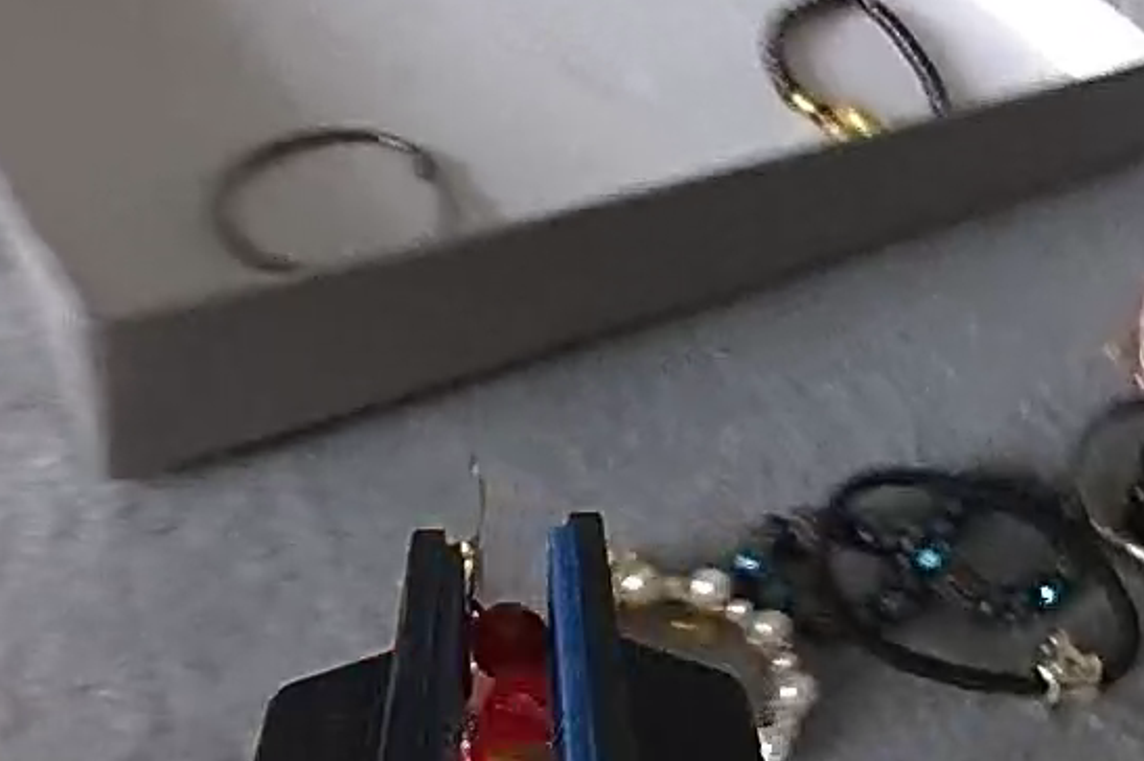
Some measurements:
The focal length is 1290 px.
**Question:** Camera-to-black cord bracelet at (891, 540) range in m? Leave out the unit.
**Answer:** 0.203

